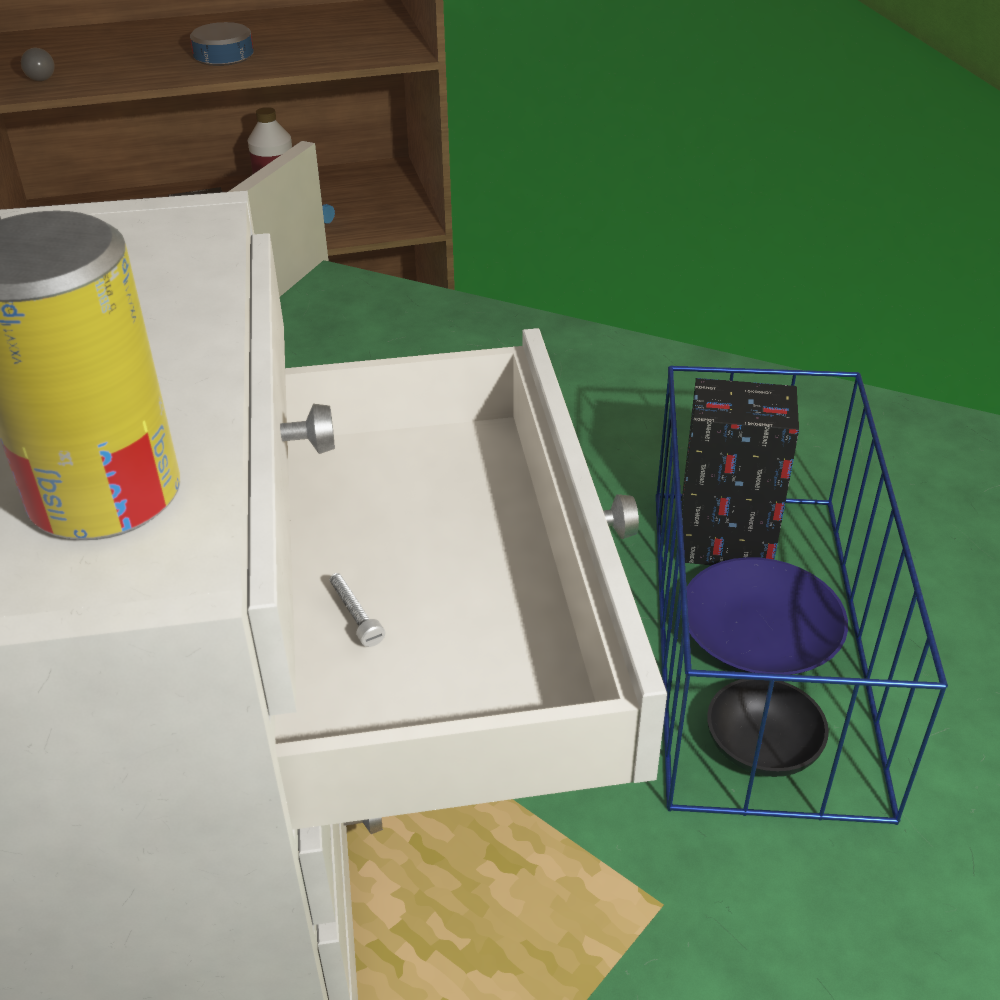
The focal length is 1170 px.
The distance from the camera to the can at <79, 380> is 0.444 metres.
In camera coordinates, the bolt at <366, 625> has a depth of 0.677 metres.
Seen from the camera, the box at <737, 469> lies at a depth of 1.071 metres.
